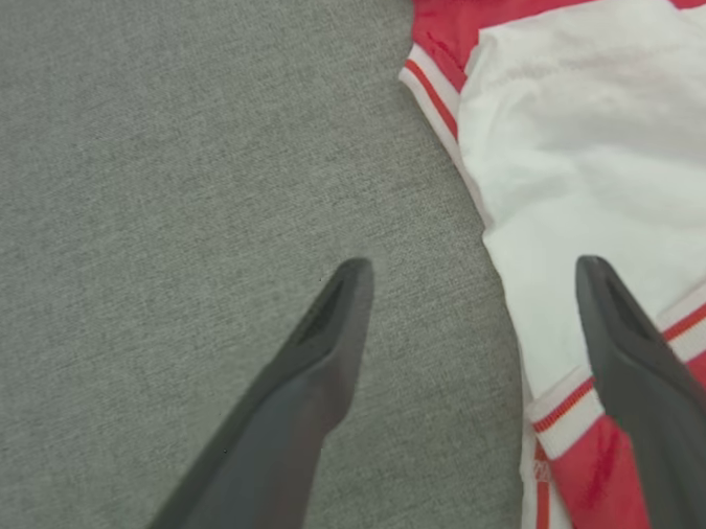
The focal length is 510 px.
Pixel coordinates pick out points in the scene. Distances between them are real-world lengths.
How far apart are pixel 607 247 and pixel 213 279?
0.439ft

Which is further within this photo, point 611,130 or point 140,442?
point 140,442

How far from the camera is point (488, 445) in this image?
6.39 inches

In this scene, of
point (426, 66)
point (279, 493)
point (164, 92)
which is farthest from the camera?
point (164, 92)

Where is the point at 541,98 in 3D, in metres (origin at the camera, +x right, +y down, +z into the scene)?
(0.060, -0.053, 0.153)

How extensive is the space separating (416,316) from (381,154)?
5.9 cm

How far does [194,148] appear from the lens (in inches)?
7.81

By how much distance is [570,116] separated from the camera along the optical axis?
15.3 cm

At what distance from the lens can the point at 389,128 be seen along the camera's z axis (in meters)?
0.183

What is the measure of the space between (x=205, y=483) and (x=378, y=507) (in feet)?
0.380

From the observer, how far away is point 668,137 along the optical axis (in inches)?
5.81

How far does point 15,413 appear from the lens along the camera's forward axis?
0.657 feet

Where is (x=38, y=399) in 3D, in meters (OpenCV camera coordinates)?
(-0.107, 0.046, 0.199)

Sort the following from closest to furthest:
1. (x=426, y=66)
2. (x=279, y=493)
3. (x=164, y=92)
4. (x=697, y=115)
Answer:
(x=279, y=493), (x=697, y=115), (x=426, y=66), (x=164, y=92)

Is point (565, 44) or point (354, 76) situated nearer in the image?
point (565, 44)

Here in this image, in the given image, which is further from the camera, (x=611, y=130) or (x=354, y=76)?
(x=354, y=76)

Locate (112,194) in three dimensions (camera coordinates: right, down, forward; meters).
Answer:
(-0.086, -0.026, 0.203)

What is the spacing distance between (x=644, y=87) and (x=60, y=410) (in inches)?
8.78

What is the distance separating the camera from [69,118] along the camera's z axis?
214 millimetres

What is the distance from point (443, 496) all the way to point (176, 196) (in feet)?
0.455

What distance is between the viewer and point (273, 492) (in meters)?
0.069

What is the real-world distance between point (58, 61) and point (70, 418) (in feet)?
0.451

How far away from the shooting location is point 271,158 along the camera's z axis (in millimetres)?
191
